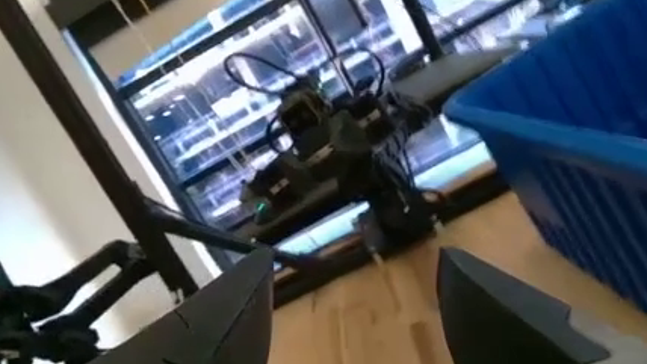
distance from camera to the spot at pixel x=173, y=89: 149.5 in
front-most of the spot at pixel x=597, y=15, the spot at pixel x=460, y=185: the spot at pixel x=597, y=15
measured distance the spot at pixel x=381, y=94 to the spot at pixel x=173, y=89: 136.2 in
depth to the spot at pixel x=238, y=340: 2.9 in
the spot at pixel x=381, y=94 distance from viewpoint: 24.8 in
